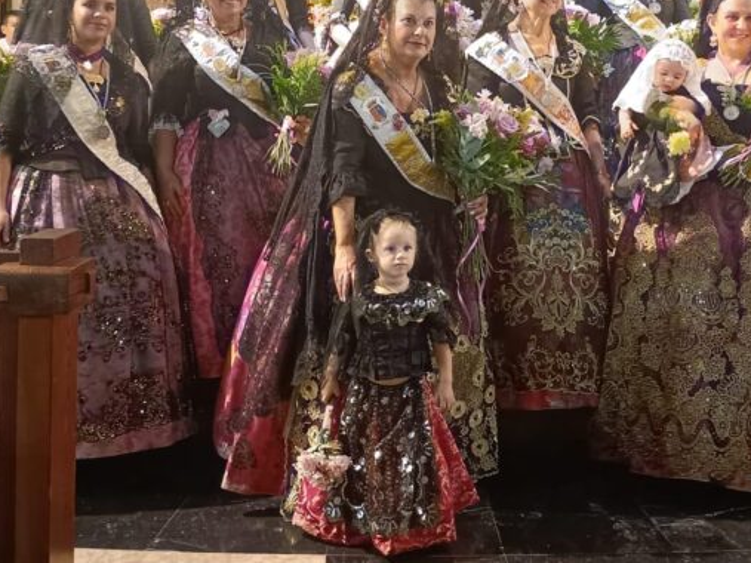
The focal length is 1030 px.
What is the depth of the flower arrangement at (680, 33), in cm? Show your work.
Opposite edges: (667, 33), (698, 33)
Real span ≈ 12.2 cm
Span in pixels = 698 - 667 = 31 px
Distance = focal length * real span / span in pixels = 1030 * 12.2 / 31 = 405.4 cm
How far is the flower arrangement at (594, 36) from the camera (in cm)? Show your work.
Opposite edges: (567, 5), (608, 70)
Real span ≈ 30.9 cm
Span in pixels = sqrt((608 - 567)^2 + (70 - 5)^2) = 77 px
Distance = focal length * real span / span in pixels = 1030 * 30.9 / 77 = 413.3 cm
